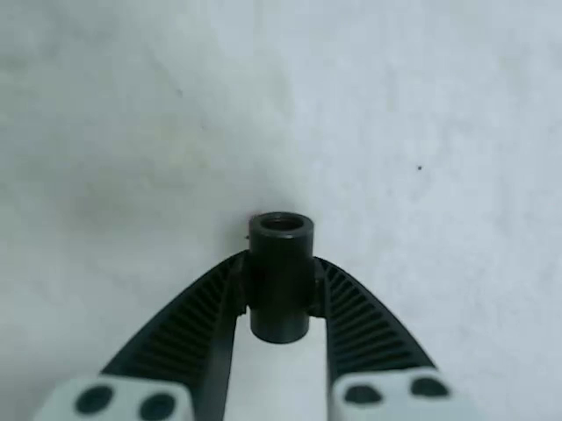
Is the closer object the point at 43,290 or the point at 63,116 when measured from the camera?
the point at 63,116

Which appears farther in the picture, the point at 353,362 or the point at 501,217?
the point at 501,217

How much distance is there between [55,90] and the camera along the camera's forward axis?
0.377 feet

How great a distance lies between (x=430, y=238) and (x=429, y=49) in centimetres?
5.9

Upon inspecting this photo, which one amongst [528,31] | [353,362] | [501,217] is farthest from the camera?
[501,217]

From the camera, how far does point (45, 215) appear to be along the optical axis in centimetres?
13.2

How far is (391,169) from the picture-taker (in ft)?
0.40

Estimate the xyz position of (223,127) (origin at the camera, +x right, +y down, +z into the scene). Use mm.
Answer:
(-20, -25, 117)

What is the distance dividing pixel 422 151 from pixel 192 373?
0.09 meters

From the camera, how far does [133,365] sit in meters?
0.08

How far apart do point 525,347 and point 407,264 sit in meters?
0.06

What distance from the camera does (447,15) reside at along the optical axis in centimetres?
10.4

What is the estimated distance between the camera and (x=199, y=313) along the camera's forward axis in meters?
0.10

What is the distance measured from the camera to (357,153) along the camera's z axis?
0.393 ft

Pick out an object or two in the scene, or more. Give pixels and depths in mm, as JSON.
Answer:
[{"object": "black sleeve", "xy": [279, 281], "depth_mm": 111}]

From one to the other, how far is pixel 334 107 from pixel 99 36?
0.07 metres

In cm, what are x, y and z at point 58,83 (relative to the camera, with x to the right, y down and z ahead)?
(-6.7, -3.7, 11.4)

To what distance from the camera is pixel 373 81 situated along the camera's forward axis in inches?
4.36
